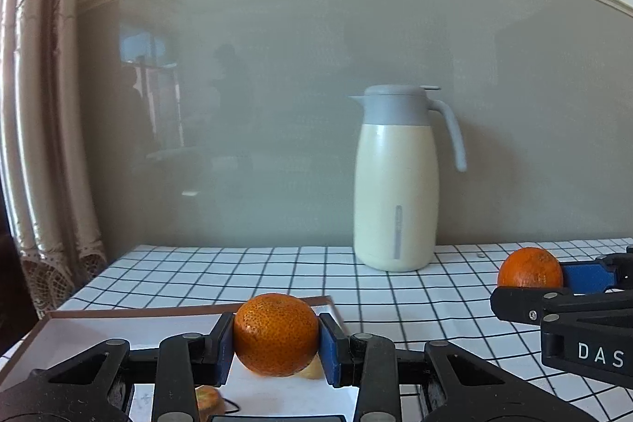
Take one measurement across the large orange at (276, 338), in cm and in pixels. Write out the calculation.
Physical size ~ 3.4 cm
Opposite edges: (276, 293), (276, 376)
Size in the image = 376 - 293 = 83 px
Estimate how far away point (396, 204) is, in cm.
46.4
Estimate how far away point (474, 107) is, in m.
0.516
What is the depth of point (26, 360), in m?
0.277
